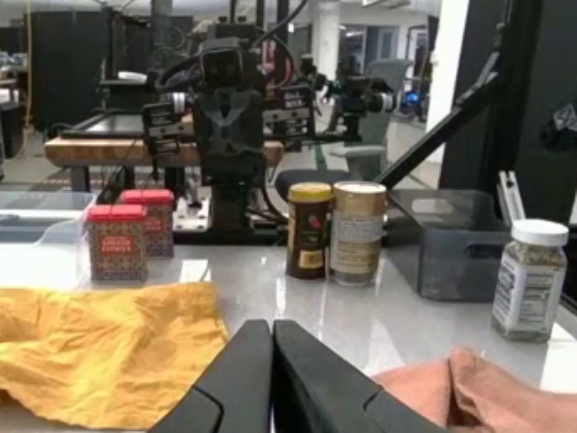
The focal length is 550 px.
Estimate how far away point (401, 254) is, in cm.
65.6
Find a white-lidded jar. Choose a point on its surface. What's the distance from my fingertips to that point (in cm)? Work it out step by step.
Where the fingertips would meet: pixel (275, 348), depth: about 11.0 cm
White-lidded jar: pixel (532, 271), depth: about 48.0 cm
Ahead = object depth - fingertip depth = 48.0 - 11.0 = 37.0 cm
Right of the fingertips: about 26.3 cm
Down from the fingertips: about -0.3 cm
Straight-line distance = sqrt(ahead^2 + right^2 + down^2) = sqrt(37.0^2 + 26.3^2 + (-0.3)^2) = 45.4 cm
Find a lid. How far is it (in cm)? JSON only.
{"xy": [540, 232], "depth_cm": 46.9}
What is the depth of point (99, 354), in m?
0.454
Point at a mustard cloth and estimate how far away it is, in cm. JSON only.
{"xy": [96, 356], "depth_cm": 45.5}
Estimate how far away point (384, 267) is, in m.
0.681
